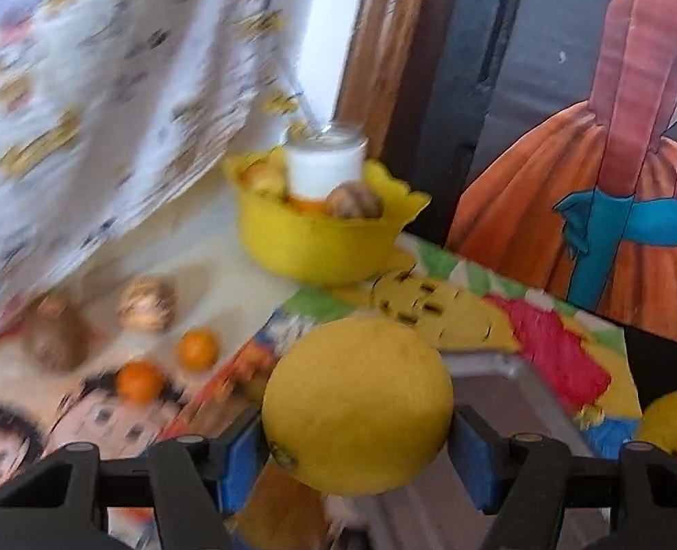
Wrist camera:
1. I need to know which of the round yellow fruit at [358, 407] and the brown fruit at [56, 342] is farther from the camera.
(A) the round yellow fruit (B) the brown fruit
(B)
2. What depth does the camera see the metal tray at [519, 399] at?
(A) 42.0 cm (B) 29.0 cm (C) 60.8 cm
(A)
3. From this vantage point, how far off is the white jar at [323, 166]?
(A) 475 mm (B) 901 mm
(A)
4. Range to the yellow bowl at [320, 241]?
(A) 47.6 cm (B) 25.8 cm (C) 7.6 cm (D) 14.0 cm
(A)
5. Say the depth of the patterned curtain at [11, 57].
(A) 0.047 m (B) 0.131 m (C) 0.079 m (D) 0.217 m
(D)
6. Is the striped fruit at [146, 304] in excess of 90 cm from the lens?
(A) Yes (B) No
(B)
